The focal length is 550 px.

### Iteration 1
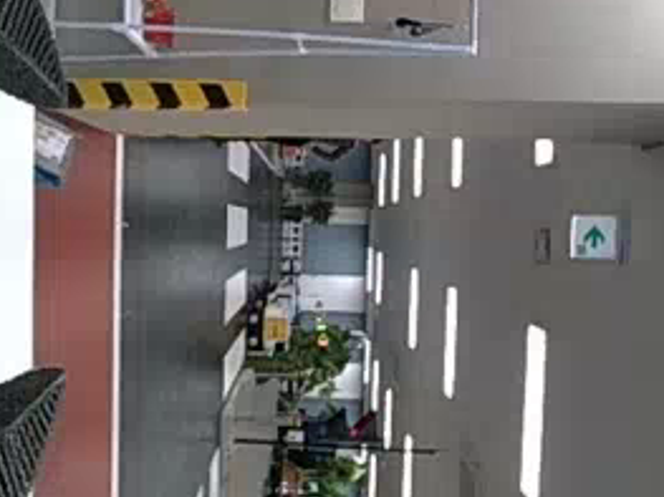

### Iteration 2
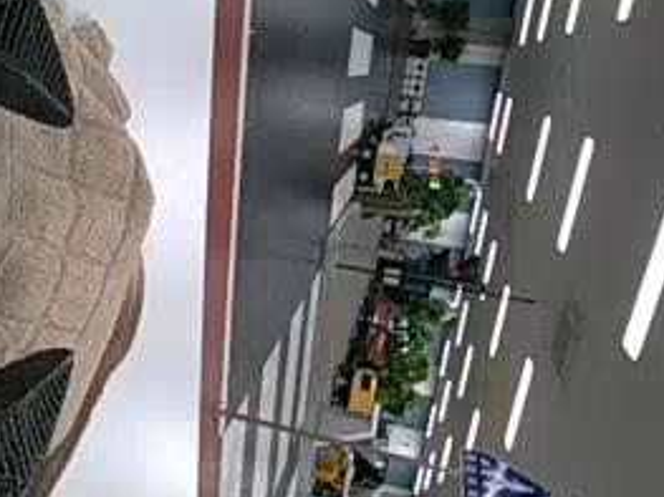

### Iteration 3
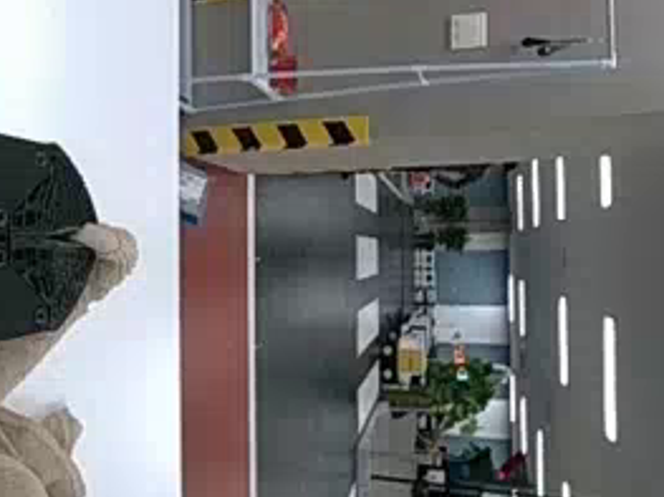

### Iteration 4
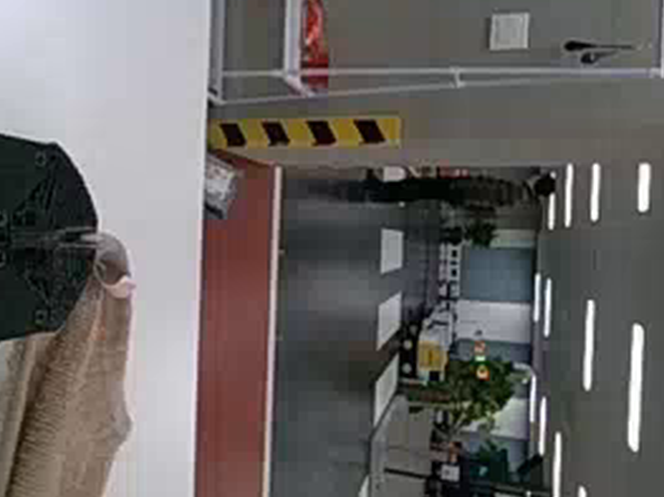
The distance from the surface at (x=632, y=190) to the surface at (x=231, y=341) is 17.6 feet.
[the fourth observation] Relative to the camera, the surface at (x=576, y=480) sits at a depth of 27.4 feet.
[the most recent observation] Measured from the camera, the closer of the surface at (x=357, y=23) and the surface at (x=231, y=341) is the surface at (x=357, y=23).
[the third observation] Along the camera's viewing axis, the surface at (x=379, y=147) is 7.4 feet out.
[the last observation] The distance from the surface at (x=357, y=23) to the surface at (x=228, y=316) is 4.7 feet.
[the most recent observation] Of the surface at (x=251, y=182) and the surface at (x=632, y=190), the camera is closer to the surface at (x=251, y=182).
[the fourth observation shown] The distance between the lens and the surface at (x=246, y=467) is 9.6 feet.
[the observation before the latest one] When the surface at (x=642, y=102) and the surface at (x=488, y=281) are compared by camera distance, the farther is the surface at (x=488, y=281).
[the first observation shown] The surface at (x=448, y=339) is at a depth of 21.4 feet.
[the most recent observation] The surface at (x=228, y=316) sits 8.7 feet from the camera.
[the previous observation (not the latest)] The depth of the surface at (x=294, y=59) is 6.6 feet.
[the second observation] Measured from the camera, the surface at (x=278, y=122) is 12.8 feet away.
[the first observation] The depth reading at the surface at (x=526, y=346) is 14.1 feet.
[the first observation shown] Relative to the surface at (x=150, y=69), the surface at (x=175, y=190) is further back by 7.1 feet.
